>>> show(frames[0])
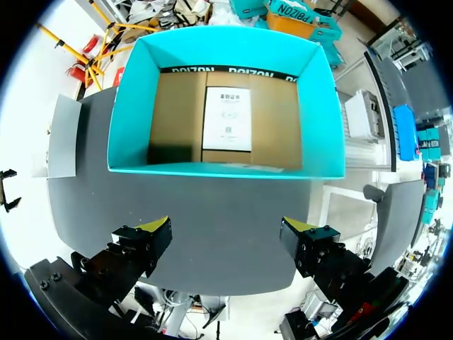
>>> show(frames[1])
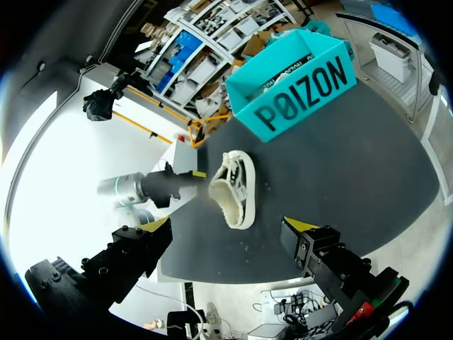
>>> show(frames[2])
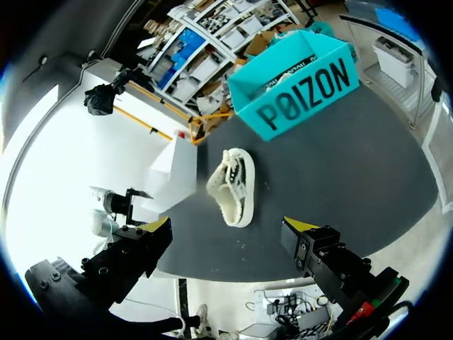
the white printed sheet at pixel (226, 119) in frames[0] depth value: 346 mm
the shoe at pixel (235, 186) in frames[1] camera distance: 400 mm
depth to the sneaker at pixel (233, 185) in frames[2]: 391 mm
